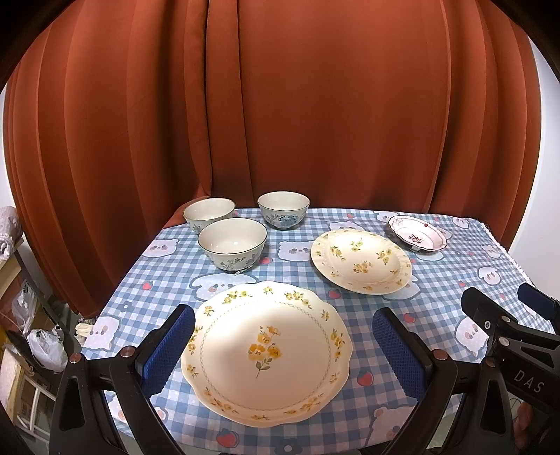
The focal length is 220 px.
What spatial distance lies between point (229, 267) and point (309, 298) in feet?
0.473

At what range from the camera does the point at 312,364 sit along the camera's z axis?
0.781ft

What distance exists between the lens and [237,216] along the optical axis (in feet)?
1.936

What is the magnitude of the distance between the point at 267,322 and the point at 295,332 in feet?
0.140

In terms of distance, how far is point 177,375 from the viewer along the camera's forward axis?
0.221 meters

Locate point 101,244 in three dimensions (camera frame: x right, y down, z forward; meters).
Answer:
(-0.659, -0.002, 0.582)

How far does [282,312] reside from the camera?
12.09 inches

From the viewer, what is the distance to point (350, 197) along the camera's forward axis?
0.621 metres

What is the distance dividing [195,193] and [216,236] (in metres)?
0.267

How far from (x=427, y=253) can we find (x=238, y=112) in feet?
1.926

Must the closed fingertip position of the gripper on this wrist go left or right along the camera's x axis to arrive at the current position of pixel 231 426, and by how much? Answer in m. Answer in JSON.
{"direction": "left", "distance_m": 0.057}

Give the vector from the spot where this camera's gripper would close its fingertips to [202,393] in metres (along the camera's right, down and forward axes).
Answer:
(-0.085, 0.126, 0.050)

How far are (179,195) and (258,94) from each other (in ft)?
1.287

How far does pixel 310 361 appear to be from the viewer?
0.791 ft

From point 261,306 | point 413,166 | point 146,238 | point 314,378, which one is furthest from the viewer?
point 146,238

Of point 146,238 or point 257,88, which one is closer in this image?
point 257,88

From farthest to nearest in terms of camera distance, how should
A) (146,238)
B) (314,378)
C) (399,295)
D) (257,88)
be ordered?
(146,238), (257,88), (399,295), (314,378)

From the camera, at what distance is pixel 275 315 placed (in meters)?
0.305

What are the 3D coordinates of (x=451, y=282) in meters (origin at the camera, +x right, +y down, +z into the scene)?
(0.380, 0.085, 0.370)

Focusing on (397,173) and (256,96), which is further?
(397,173)

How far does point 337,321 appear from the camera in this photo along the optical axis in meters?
0.268

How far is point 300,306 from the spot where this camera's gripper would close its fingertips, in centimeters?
18.8

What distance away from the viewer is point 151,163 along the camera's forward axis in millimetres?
499

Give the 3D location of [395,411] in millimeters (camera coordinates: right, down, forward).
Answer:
(142, 208, 180)

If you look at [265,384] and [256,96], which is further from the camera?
[256,96]

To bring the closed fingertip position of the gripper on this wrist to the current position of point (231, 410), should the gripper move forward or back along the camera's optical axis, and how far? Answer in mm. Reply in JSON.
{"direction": "forward", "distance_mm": 42}

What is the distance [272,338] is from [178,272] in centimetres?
23.9
